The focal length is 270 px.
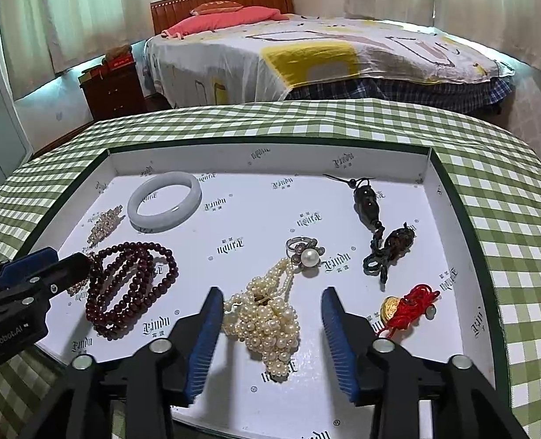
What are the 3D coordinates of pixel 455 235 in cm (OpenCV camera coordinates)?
(12.2, 1.0, 14.8)

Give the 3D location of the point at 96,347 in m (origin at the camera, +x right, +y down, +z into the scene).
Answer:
(-0.112, 0.081, 0.133)

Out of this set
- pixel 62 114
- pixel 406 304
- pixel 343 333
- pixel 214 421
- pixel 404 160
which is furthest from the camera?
pixel 62 114

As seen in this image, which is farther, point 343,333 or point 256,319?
point 256,319

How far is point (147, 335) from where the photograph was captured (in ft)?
0.460

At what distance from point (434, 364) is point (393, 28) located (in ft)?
5.330

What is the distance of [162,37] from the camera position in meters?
1.658

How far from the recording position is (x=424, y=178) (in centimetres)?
21.0

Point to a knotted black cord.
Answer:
(379, 230)

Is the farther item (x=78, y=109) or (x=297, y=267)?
(x=78, y=109)

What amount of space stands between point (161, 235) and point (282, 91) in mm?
355

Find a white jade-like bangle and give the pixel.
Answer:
(164, 201)

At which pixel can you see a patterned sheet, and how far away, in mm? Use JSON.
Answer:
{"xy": [317, 59], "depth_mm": 464}

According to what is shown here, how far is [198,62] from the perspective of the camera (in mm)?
697

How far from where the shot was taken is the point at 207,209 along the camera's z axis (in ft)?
0.710

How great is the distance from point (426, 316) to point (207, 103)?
80.7 centimetres

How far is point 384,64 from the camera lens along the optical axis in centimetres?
53.4

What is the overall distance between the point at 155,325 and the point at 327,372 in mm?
103

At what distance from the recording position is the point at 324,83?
1.633 feet

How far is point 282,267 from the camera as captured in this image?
0.165 m

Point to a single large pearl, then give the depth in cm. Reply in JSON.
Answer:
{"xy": [307, 255], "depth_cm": 15.9}
